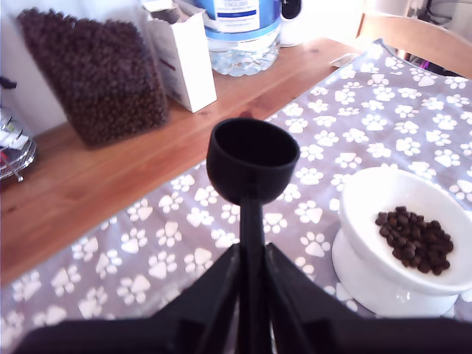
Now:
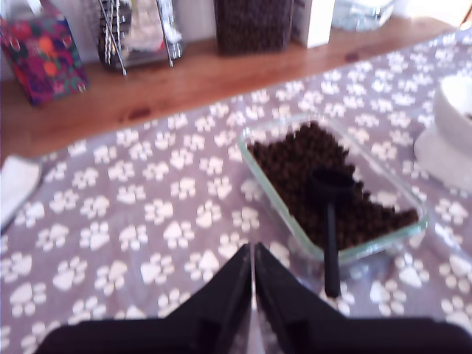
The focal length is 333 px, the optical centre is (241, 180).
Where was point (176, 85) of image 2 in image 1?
[29, 214]
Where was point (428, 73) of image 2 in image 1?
[332, 128]
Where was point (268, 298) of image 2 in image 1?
on the gripper
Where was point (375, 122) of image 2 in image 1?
[282, 223]
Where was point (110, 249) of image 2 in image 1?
out of view
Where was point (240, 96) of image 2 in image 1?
[113, 217]
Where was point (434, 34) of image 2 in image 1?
[330, 63]
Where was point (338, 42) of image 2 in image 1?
[228, 97]
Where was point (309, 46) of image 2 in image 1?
[195, 112]
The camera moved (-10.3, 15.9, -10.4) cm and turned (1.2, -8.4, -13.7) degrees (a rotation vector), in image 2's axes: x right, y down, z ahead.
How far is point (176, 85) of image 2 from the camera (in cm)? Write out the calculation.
Same point in image 1: (29, 214)
Lens distortion: small
Without the rotation = (29, 214) rotated by (-1.2, 8.4, 13.7) degrees = (89, 176)
Parallax in y = 176 − 85 = 91 px
Pixels from centre = 176 − 180 = -4 px
Depth = (focal length × move down − pixels from centre × move ahead) / parallax = (333 × 15.9 − (-4) × (-10.4)) / 91 = (5294.7 − 41.6) / 91 = 5253.1 / 91 = 57.7 cm
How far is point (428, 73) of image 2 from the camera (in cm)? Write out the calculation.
Same point in image 1: (332, 128)
Lens distortion: small
Without the rotation = (332, 128) rotated by (-1.2, 8.4, 13.7) degrees = (396, 163)
Parallax in y = 163 − 73 = 90 px
Pixels from centre = 163 − 180 = -17 px
Depth = (focal length × move down − pixels from centre × move ahead) / parallax = (333 × 15.9 − (-17) × (-10.4)) / 90 = (5294.7 − 176.8) / 90 = 5117.9 / 90 = 56.9 cm
